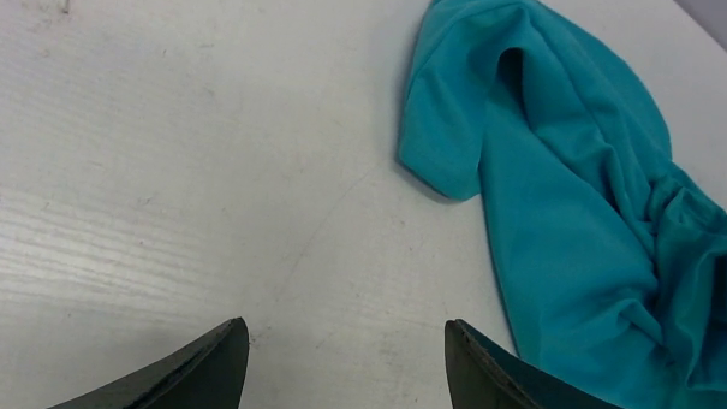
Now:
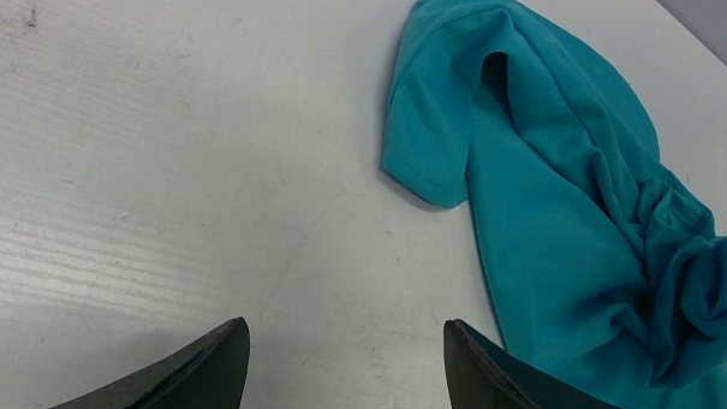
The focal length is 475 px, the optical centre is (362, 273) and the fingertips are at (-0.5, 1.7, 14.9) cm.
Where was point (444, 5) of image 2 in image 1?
[462, 0]
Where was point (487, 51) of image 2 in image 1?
[503, 46]
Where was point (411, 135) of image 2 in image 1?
[427, 128]
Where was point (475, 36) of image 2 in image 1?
[492, 32]
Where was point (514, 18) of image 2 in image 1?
[531, 15]
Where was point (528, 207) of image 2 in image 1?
[539, 202]
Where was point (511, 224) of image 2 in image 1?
[522, 218]
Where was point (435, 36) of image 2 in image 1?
[453, 31]
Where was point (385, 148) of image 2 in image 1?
[401, 140]
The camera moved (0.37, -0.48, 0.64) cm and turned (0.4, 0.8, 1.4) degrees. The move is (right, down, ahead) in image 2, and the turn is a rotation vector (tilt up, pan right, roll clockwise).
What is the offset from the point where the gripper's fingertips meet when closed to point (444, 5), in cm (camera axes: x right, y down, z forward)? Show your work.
Same point in image 1: (462, 0)
Lens distortion: small
Without the rotation = (462, 0) rotated by (-0.4, -0.8, -1.4) degrees = (448, 3)
Disparity in x = 448 - 444 = 4 px, too small to triangulate
Depth by eye ≈ 27.3 cm
Right of the camera ≈ 4.7 cm
Down from the camera ≈ -15.6 cm
From the fingertips = (right, down, depth) - fingertips = (4.7, -15.6, 27.3) - (-0.5, 1.7, 14.9) = (5.2, -17.3, 12.4) cm
Between the fingers? no
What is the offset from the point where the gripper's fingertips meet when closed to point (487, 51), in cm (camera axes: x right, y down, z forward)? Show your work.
Same point in image 1: (503, 46)
Lens distortion: small
Without the rotation = (503, 46) rotated by (-0.4, -0.8, -1.4) degrees = (490, 48)
Disparity in x = 490 - 487 = 3 px, too small to triangulate
Depth by eye ≈ 27.0 cm
Right of the camera ≈ 7.2 cm
Down from the camera ≈ -12.8 cm
From the fingertips = (right, down, depth) - fingertips = (7.2, -12.8, 27.0) - (-0.5, 1.7, 14.9) = (7.7, -14.5, 12.1) cm
Between the fingers? no
